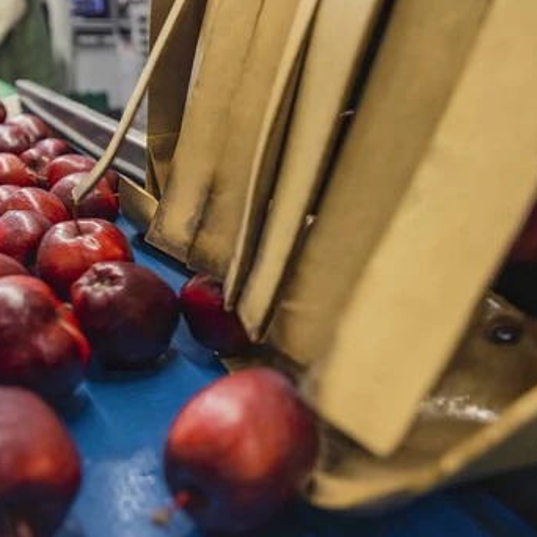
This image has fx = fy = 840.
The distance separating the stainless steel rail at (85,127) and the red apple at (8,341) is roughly 478 millimetres.
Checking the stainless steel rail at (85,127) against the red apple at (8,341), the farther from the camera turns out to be the stainless steel rail.
